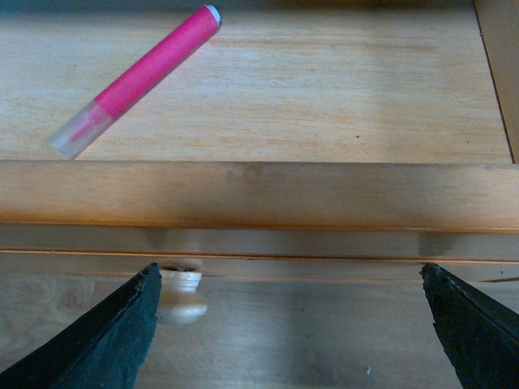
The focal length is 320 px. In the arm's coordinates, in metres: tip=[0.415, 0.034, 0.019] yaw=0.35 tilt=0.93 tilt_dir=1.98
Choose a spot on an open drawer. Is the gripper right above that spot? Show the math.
Open drawer: at (259, 195)
Where the gripper would land: (285, 270)
Offset right in the picture ~ -0.006 m
Offset up in the picture ~ 0.010 m
Picture right, in the arm's axes = (cos(yaw), sin(yaw)) = (cos(0.35), sin(0.35)) = (0.939, 0.343)
Picture up, in the arm's axes = (-sin(yaw), cos(yaw)) = (-0.343, 0.939)
Move = offset right * picture right + offset up * picture up = -0.006 * (0.939, 0.343) + 0.010 * (-0.343, 0.939) = (-0.009, 0.007) m
New position = tip + move = (0.415, 0.034) + (-0.009, 0.007) = (0.406, 0.041) m
Distance to move = sqrt((-0.009)**2 + 0.007**2) = 0.011 m
Lined up (within 0.02 m)? 0.011 < 0.02, so yes
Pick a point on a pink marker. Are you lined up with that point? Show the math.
Pink marker: at (134, 81)
Where the gripper would land: (285, 270)
Offset right in the picture ~ -0.087 m
Offset up in the picture ~ 0.119 m
Picture right, in the arm's axes = (cos(yaw), sin(yaw)) = (cos(0.35), sin(0.35)) = (0.939, 0.343)
Picture up, in the arm's axes = (-sin(yaw), cos(yaw)) = (-0.343, 0.939)
Move = offset right * picture right + offset up * picture up = -0.087 * (0.939, 0.343) + 0.119 * (-0.343, 0.939) = (-0.123, 0.082) m
New position = tip + move = (0.415, 0.034) + (-0.123, 0.082) = (0.292, 0.116) m
Distance to move = sqrt((-0.123)**2 + 0.082**2) = 0.148 m
Lined up (within 0.02 m)? 0.148 >= 0.02, so no
